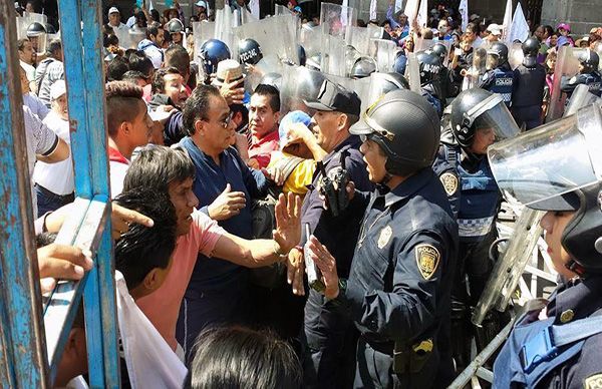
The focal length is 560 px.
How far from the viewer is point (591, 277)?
4.90ft

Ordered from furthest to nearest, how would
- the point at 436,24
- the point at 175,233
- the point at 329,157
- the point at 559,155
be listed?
the point at 436,24 > the point at 329,157 > the point at 175,233 > the point at 559,155

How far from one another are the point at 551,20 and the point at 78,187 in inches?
770

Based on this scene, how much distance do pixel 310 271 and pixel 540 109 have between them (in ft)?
26.8

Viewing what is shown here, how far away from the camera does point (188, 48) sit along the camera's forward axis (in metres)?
10.4

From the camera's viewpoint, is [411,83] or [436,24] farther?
[436,24]

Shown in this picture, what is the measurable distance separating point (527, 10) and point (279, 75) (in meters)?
18.3

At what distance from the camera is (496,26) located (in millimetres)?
12453

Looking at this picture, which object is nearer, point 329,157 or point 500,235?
point 329,157

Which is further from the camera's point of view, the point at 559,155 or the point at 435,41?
the point at 435,41

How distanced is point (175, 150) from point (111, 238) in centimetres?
110

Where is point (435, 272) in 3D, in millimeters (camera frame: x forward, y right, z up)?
(2016, 488, -281)

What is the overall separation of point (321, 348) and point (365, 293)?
2.61 ft

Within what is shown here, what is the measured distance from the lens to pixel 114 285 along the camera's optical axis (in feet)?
4.07

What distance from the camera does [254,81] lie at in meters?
5.99

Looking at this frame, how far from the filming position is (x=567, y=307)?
148cm

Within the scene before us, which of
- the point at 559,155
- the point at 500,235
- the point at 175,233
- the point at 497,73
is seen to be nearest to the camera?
the point at 559,155

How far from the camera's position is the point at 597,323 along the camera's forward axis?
133cm

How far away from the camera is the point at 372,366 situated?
2.33 meters

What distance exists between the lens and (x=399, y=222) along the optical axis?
85.7 inches

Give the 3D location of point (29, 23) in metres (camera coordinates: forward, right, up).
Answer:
(9.49, -4.62, 2.91)

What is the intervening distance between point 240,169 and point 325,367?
1.17 metres

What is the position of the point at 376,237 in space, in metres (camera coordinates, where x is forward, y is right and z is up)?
(2.25, 0.31, -0.17)
